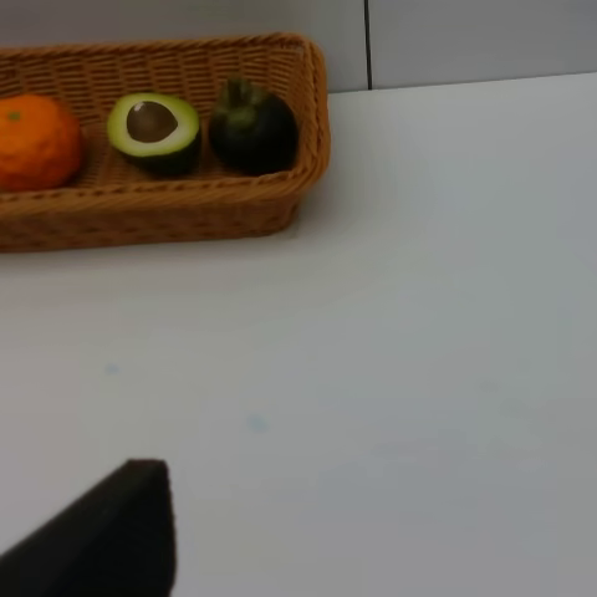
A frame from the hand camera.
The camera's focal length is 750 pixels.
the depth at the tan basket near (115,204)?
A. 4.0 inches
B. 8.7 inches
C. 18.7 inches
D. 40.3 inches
C. 18.7 inches
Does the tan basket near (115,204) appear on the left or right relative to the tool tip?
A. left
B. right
A. left
